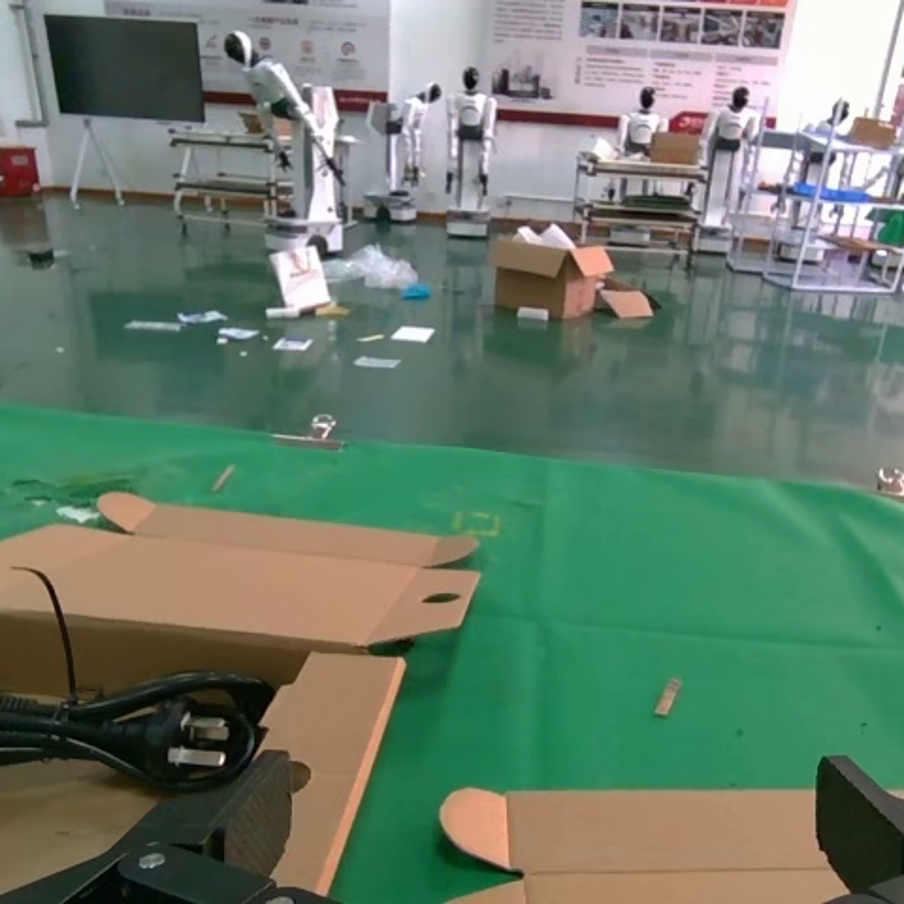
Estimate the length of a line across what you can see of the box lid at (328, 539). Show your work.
Real size ≈ 29.4 cm
Opposite edges: (101, 510), (467, 557)
Size in pixels = sqrt((467 - 101)^2 + (557 - 510)^2) = 369 px
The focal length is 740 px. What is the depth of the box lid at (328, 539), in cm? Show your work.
Depth = focal length * real size / size in pixels = 740 * 29.4 / 369 = 59.0 cm
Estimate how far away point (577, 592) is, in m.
0.542
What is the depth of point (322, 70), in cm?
575.4
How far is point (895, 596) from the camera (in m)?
0.563
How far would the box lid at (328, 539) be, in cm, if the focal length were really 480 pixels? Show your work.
Depth = focal length * real size / size in pixels = 480 * 29.4 / 369 = 38.2 cm
